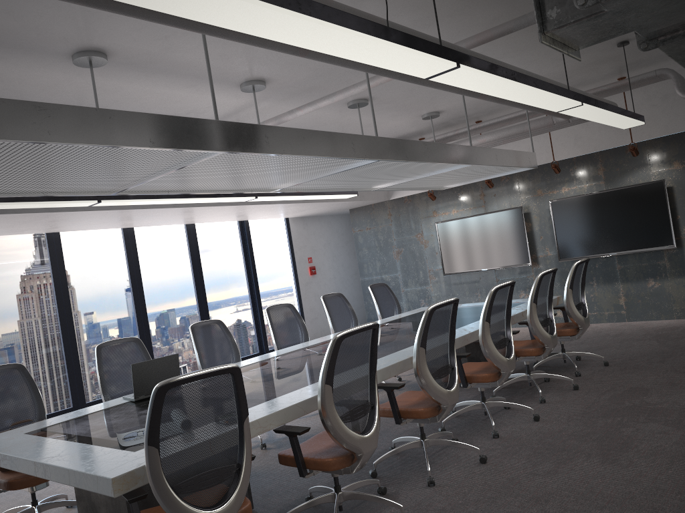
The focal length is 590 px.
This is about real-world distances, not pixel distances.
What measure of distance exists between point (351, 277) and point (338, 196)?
4.77 m

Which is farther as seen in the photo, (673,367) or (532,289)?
(673,367)

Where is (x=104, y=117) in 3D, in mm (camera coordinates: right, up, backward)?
(-1212, 705, -3014)

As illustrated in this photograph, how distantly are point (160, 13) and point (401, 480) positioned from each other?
10.5 ft

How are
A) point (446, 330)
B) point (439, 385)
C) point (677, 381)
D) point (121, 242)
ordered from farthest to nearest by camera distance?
point (121, 242) → point (677, 381) → point (446, 330) → point (439, 385)

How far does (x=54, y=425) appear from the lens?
3970 mm

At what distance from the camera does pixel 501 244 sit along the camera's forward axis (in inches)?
381

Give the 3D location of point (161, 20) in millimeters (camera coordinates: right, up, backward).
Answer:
(-864, 1129, -2833)

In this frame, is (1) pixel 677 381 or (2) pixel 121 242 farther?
(2) pixel 121 242

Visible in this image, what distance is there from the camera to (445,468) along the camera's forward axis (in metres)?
4.10

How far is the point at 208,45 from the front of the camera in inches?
181

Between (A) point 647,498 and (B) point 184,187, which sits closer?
(A) point 647,498

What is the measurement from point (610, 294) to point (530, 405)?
14.1 feet

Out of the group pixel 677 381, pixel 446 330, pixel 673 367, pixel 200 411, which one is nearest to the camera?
pixel 200 411

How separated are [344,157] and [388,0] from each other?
1.17m

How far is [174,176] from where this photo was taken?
13.9 feet

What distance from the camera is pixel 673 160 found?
26.6 feet

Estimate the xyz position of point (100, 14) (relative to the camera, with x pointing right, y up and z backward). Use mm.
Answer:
(-1565, 1565, -3828)

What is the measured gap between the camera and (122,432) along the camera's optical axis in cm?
344

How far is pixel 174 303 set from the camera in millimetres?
9625

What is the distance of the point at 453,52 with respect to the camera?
10.3ft

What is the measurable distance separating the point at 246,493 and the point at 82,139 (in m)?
1.94

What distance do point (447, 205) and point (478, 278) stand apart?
1.38 meters
